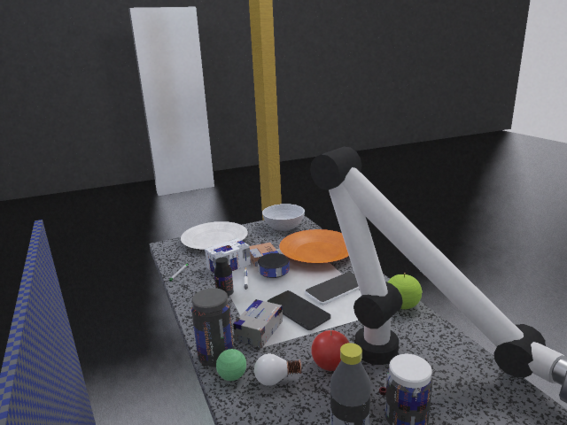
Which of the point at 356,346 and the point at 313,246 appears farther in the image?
the point at 313,246

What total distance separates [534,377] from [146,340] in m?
1.595

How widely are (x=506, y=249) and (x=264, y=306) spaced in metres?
2.173

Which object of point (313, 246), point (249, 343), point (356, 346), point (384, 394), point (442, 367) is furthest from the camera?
point (313, 246)

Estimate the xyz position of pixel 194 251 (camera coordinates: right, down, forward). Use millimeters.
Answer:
(-270, 120, 1350)

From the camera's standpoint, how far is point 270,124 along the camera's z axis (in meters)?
2.274

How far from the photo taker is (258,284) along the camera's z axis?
1.155 meters

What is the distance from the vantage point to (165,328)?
206.3 cm

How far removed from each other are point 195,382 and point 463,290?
4.172 ft

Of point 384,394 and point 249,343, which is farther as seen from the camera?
point 249,343

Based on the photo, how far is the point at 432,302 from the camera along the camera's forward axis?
217.6 centimetres

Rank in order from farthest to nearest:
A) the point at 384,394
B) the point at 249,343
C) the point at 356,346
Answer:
the point at 249,343 → the point at 384,394 → the point at 356,346

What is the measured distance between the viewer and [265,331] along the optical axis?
36.32 inches

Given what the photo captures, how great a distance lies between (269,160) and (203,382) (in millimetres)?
1616

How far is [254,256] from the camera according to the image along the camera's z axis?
4.074ft

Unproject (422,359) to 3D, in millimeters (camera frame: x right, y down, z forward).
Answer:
(222, 236, 711)

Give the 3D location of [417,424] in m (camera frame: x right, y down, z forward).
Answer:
(0.210, 0.333, 0.697)

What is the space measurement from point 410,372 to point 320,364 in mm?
195

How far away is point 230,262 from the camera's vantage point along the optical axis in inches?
47.82

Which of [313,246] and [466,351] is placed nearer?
[466,351]

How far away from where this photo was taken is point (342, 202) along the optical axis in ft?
2.651

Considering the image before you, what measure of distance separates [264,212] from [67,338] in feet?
2.315

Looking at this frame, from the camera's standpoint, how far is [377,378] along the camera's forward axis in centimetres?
82.6
